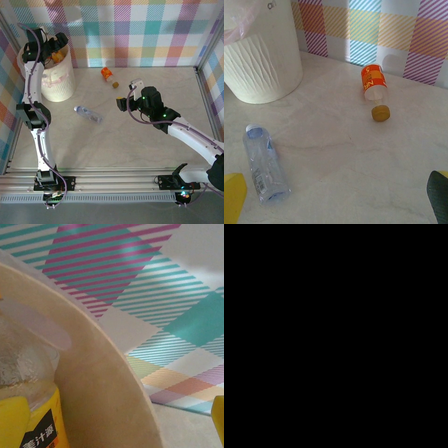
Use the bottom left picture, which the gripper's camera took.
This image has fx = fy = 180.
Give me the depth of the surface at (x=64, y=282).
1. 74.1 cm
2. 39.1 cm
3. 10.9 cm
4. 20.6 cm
4
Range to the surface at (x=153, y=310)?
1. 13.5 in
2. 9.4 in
2
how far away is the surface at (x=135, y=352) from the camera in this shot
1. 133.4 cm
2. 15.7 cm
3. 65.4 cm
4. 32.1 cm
4
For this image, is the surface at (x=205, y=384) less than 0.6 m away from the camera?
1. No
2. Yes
2
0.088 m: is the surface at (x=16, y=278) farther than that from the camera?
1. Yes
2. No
1
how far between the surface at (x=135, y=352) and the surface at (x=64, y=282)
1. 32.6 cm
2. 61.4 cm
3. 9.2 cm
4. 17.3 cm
4
